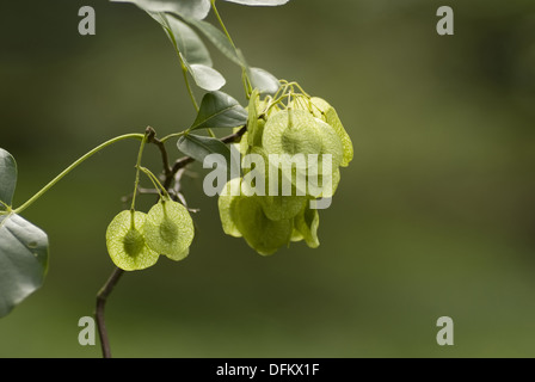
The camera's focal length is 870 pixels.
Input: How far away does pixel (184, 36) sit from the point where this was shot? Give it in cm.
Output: 34
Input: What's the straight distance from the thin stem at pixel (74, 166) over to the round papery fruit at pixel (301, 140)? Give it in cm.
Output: 7
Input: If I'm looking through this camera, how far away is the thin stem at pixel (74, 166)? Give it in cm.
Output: 28
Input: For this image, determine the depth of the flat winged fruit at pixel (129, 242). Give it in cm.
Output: 28
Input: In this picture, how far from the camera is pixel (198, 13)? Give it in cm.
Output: 26
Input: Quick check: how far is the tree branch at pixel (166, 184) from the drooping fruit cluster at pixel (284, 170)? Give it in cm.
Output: 5
